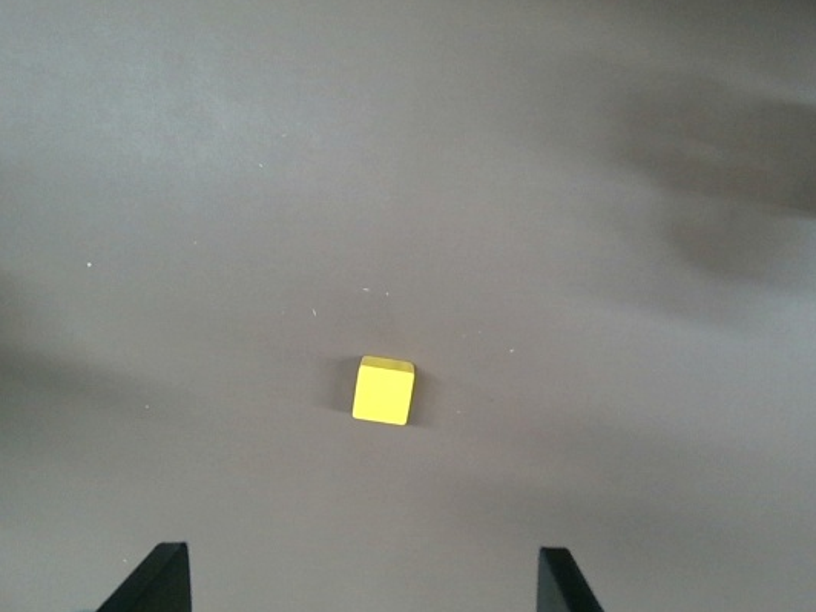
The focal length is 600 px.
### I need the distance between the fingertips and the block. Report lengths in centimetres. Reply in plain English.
From the end effector fingertips to the block it is 36.7 cm.

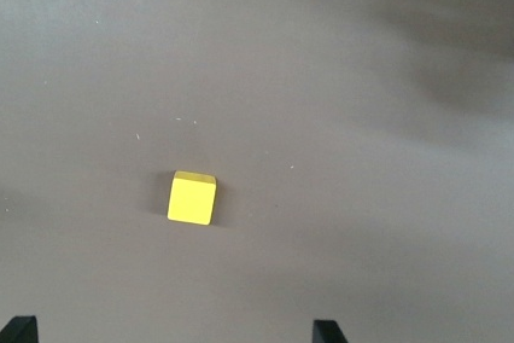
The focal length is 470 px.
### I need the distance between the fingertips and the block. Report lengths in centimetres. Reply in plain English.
From the end effector fingertips to the block it is 37.1 cm.

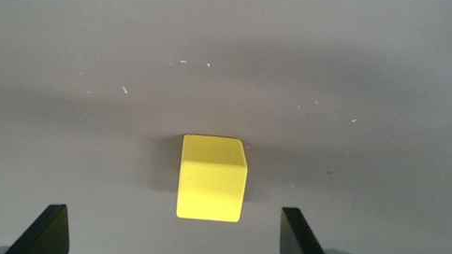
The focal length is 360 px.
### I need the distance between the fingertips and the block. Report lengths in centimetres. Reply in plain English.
From the end effector fingertips to the block it is 10.7 cm.

